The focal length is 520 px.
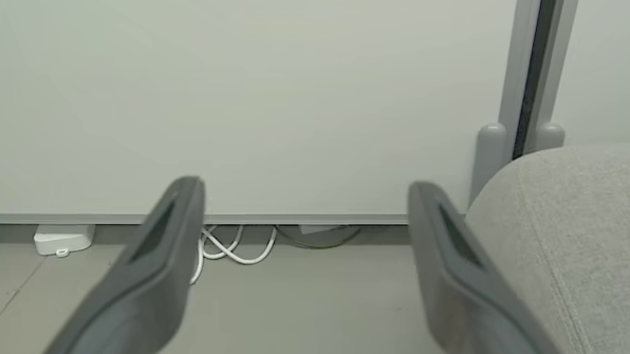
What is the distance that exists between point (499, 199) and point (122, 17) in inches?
20.81

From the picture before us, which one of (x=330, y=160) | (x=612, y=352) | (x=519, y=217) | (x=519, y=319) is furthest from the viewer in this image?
(x=330, y=160)

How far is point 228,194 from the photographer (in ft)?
2.72

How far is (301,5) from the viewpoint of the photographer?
0.66 meters

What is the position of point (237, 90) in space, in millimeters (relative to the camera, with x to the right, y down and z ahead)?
(-110, -123, 728)

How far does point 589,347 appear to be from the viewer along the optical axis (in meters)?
0.29

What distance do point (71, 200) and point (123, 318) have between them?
2.833 ft

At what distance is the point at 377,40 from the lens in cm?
68.1

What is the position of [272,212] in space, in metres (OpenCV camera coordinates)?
(-0.070, 0.058, 0.842)

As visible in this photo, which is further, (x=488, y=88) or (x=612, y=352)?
(x=488, y=88)

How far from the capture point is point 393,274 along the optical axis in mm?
830

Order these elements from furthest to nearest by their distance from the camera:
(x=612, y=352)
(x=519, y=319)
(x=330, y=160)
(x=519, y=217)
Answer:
(x=330, y=160)
(x=519, y=217)
(x=612, y=352)
(x=519, y=319)

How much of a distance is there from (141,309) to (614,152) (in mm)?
477

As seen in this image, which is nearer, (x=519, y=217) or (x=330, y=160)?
(x=519, y=217)

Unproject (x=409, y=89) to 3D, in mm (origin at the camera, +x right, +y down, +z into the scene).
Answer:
(131, -122, 716)

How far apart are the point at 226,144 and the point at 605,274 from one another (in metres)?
0.56

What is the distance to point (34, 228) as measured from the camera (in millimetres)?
969

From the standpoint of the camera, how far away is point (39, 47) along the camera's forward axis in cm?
70.7

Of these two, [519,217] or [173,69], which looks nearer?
[519,217]

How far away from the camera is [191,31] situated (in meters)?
0.69

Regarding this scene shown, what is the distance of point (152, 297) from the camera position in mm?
78

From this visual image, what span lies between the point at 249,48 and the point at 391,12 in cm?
19.3

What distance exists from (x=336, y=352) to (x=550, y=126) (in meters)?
0.44
